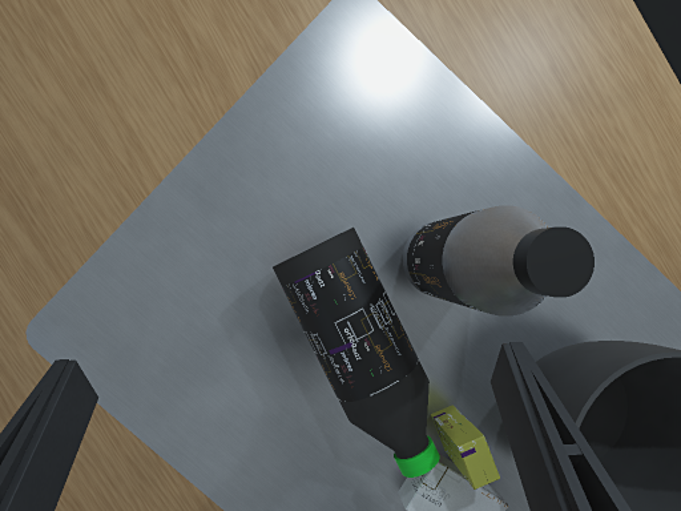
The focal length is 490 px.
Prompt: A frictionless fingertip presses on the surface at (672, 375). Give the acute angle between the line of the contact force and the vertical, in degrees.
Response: 81°.

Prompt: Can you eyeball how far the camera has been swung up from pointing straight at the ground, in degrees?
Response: 5°.

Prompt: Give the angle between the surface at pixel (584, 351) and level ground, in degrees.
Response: 83°.

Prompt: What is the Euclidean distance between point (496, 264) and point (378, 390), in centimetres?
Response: 12.8cm.

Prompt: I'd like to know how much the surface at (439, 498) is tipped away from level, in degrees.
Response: 0°.

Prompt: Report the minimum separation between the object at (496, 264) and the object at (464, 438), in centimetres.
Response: 8.5cm.

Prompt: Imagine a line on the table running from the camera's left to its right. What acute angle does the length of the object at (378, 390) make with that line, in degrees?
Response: 64°.

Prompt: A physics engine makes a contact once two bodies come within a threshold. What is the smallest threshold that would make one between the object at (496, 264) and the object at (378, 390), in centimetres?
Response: 2.4cm.

